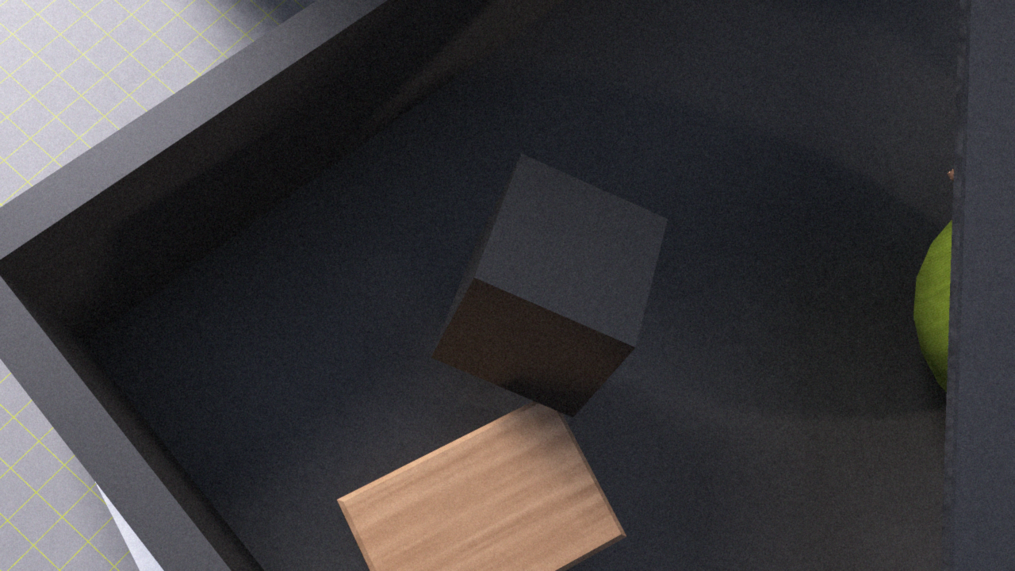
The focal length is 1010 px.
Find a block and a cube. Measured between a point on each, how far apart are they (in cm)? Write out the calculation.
Block: at (488, 503), depth ≈ 24.1 cm
Cube: at (553, 289), depth ≈ 22.0 cm
Difference across the image ≈ 5.3 cm
Depth difference = 24.1 - 22.0 = 2.1 cm
Distance = sqrt(difference across the image^2 + depth difference^2) = sqrt(5.3^2 + 2.1^2) = 5.7 cm
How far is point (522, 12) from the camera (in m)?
0.31
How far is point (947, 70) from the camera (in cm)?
34.1
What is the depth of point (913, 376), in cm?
30.8
